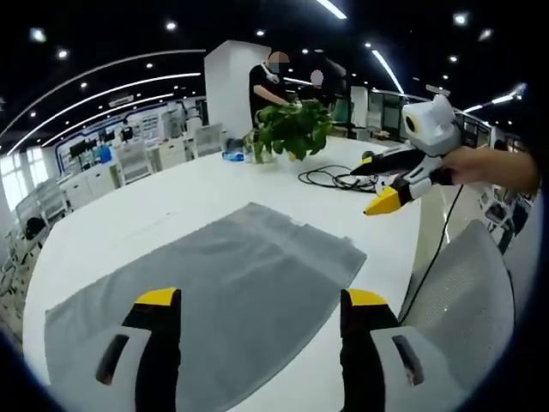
### Which one is closer up, the spot at [399, 281] or the spot at [126, 135]?
(a) the spot at [399, 281] (b) the spot at [126, 135]
(a) the spot at [399, 281]

### Give the depth of the spot at [337, 238] relative to the camera.
(a) 5.2 in (b) 8.7 in (c) 24.8 in (d) 14.7 in
(d) 14.7 in

### Along the viewing direction, how far away is the spot at [238, 255]?
(a) 9.3 in (b) 28.7 in (c) 19.7 in (d) 13.6 in
(d) 13.6 in

### Can you estimate how far the spot at [238, 255] is from the spot at [399, 281]?
(a) 3.6 in (b) 23.0 in (c) 12.4 in (d) 6.6 in
(c) 12.4 in

### Need to know how much deeper the spot at [224, 83] is than the spot at [356, 236].
(a) 422.5 in (b) 94.6 in (c) 199.9 in (d) 44.7 in
(b) 94.6 in

### What's the z-distance of the spot at [227, 335] from the camera?
(a) 3.7 in (b) 8.0 in
(b) 8.0 in

### The spot at [126, 135] to the spot at [356, 236], how far?
(a) 130.5 in (b) 249.5 in
(b) 249.5 in

